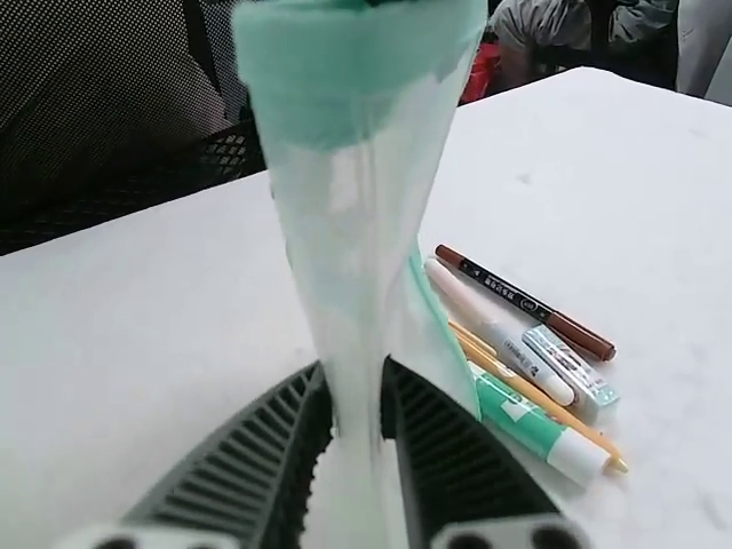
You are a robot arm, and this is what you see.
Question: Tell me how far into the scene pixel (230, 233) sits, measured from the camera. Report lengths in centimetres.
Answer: Approx. 41.0 centimetres

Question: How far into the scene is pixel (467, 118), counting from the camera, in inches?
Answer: Approx. 22.9 inches

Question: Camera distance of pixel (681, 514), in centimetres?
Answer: Approx. 21.7 centimetres

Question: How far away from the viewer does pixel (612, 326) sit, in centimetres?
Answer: Approx. 30.8 centimetres

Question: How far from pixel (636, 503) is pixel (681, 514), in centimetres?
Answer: Approx. 1.7 centimetres

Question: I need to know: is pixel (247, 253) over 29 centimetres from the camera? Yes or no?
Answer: Yes

